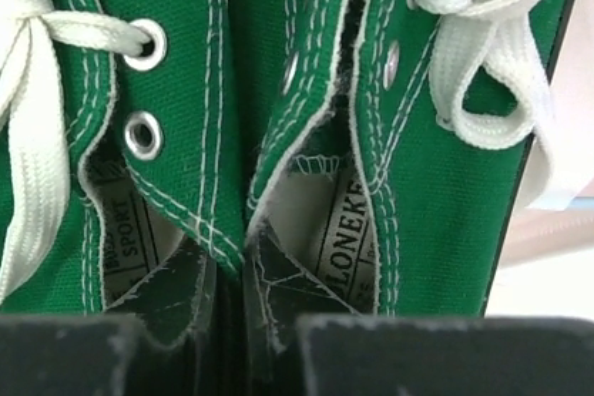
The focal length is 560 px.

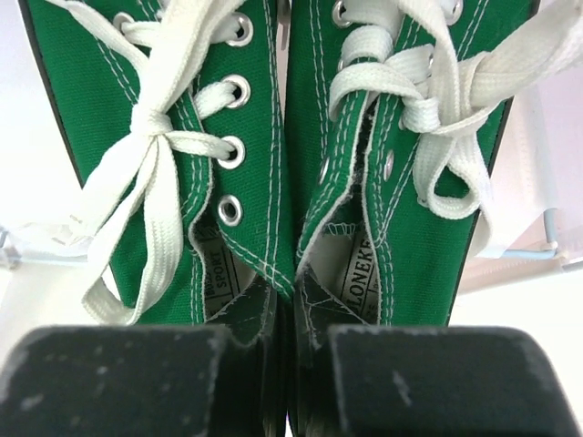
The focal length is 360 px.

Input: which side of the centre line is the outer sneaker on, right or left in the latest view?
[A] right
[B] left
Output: B
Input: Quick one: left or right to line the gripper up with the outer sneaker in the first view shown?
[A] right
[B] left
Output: B
